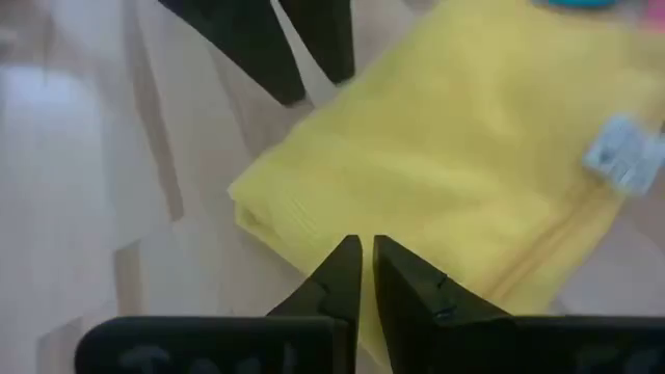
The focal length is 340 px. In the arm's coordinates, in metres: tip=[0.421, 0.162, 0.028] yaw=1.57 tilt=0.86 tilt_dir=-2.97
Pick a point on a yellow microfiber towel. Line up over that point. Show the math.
Yellow microfiber towel: at (432, 161)
Spot straight below the gripper: (375, 275)
Offset right in the picture ≈ 0.029 m
Offset up in the picture ≈ 0.046 m
Picture right, in the arm's axes = (cos(yaw), sin(yaw)) = (cos(1.57), sin(1.57)) = (0.001, 1.000)
Picture up, in the arm's axes = (-sin(yaw), cos(yaw)) = (-1.000, 0.001)
Move = offset right * picture right + offset up * picture up = 0.029 * (0.001, 1.000) + 0.046 * (-1.000, 0.001) = (-0.046, 0.029) m
Goal = tip + move = (0.421, 0.162) + (-0.046, 0.029) = (0.375, 0.191) m
Length of the move = sqrt((-0.046)^2 + 0.029^2) = 0.054 m
Already lined up (within 0.02 m)? 0.054 >= 0.02, so no
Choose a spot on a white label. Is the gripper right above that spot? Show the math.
White label: at (624, 156)
Spot straight below the gripper: (375, 275)
Offset right in the picture ≈ 0.106 m
Offset up in the picture ≈ 0.042 m
Picture right, in the arm's axes = (cos(yaw), sin(yaw)) = (cos(1.57), sin(1.57)) = (0.001, 1.000)
Picture up, in the arm's axes = (-sin(yaw), cos(yaw)) = (-1.000, 0.001)
Move = offset right * picture right + offset up * picture up = 0.106 * (0.001, 1.000) + 0.042 * (-1.000, 0.001) = (-0.042, 0.106) m
Goal = tip + move = (0.421, 0.162) + (-0.042, 0.106) = (0.379, 0.268) m
Length of the move = sqrt((-0.042)^2 + 0.106^2) = 0.114 m
Lined up (within 0.02 m)? 0.114 >= 0.02, so no
